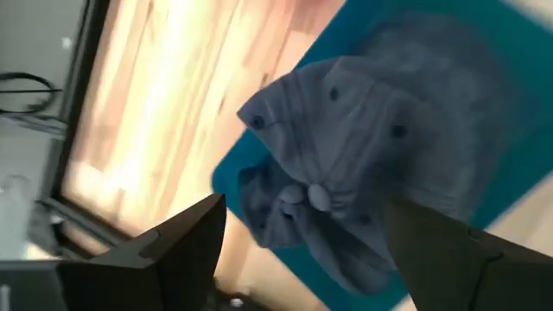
L/R of the blue tray at x=521, y=41 w.r.t. gripper	right
fingers to the blue tray at x=521, y=41 forward along the gripper's pointing direction (cm)	12.9
